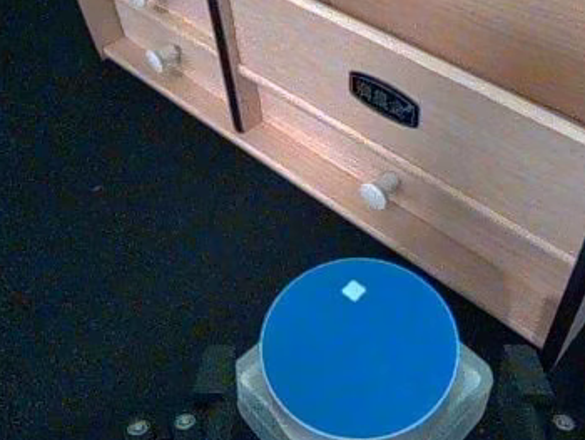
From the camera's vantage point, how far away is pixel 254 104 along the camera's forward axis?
29.2 centimetres

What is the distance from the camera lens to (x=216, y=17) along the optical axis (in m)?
0.253

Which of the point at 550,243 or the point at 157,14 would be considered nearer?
the point at 550,243

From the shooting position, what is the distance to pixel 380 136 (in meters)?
0.236

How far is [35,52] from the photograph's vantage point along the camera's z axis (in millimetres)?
368

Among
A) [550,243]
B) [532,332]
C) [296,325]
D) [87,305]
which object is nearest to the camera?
[296,325]

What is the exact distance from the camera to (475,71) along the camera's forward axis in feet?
0.846

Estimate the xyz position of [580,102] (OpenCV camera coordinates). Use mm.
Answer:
(105, -43, 230)

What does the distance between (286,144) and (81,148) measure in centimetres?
10.0

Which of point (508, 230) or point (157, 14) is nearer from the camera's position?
point (508, 230)

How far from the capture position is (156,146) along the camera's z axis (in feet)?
1.028

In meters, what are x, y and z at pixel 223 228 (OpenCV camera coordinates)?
(-0.029, 0.003, 0.279)

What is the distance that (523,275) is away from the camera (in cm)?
23.3

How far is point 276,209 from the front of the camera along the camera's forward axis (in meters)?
0.283

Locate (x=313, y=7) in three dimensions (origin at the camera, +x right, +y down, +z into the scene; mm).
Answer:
(7, -73, 221)

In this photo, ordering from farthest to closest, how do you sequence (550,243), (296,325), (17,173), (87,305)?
1. (17,173)
2. (87,305)
3. (550,243)
4. (296,325)

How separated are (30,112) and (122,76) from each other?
4.9 cm

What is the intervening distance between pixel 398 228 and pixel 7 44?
255 mm

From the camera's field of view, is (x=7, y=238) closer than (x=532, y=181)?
No

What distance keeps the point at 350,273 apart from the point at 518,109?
0.218 ft

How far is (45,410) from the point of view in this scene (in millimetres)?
238

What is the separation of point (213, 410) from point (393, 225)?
13.5 cm
